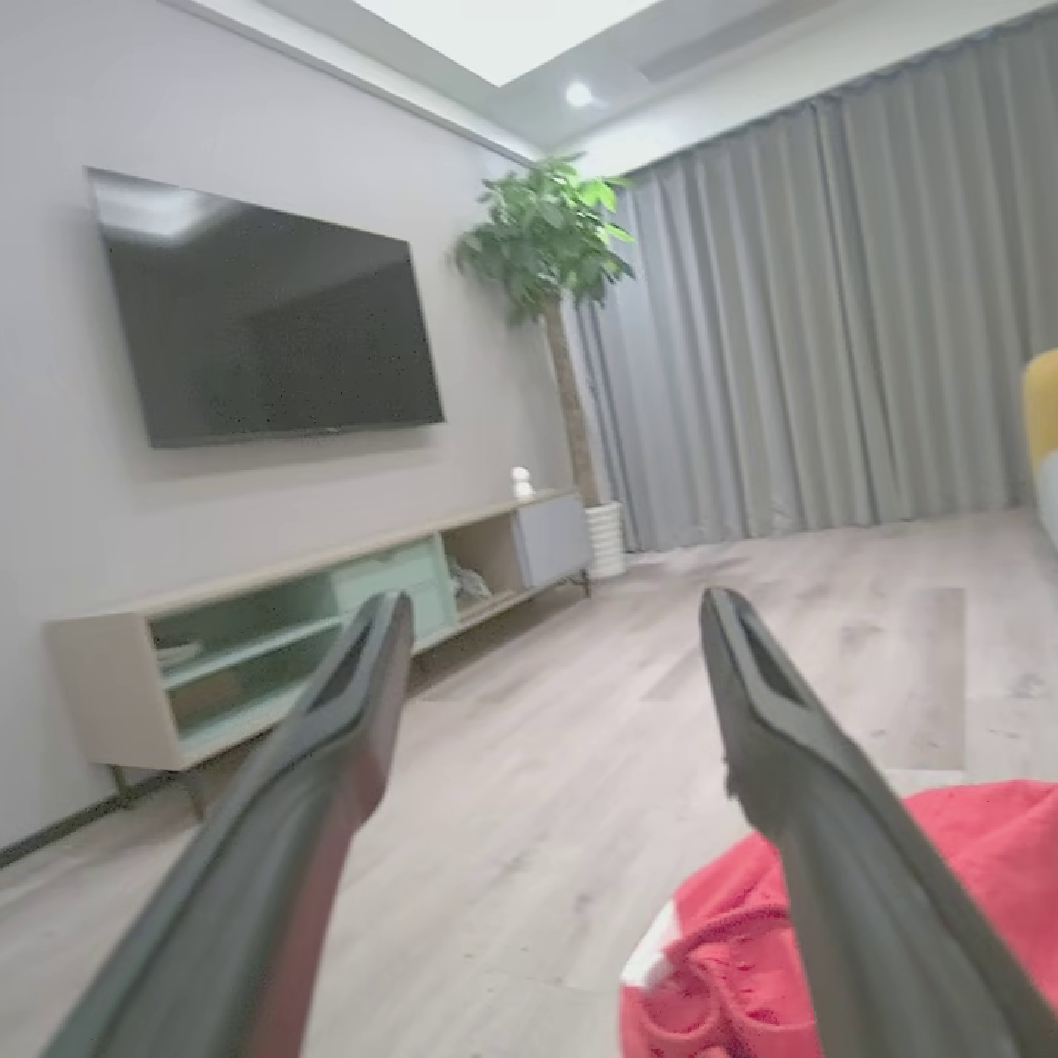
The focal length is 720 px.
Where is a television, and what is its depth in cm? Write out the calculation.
Location: (271, 318)
Endpoints: (257, 205), (278, 435)
Size in pixels = √((278 − 257)² + (435 − 205)²) = 231 px
True size ≈ 73.9 cm
Distance = focal length × true size ÷ size in pixels = 720 × 73.9 ÷ 231 = 230.3 cm
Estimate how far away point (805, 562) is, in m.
3.109
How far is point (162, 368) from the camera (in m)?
1.930
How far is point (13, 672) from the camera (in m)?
1.667
